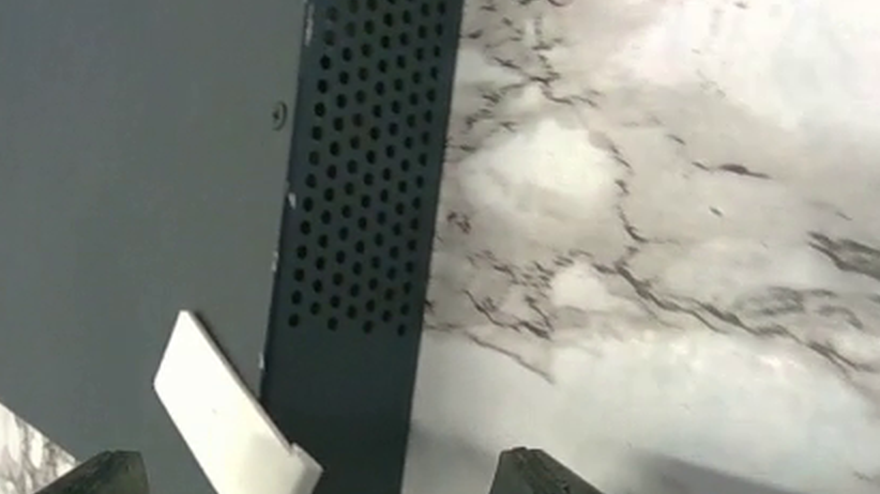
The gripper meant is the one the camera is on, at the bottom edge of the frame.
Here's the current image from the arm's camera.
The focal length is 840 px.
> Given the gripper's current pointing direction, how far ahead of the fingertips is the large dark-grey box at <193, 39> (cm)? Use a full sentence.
In the gripper's forward direction, the gap from the tips to the large dark-grey box at <193, 39> measures 11.7 centimeters.
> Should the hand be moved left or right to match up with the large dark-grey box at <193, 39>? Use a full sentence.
With respect to the fingers, the large dark-grey box at <193, 39> is located on the left.
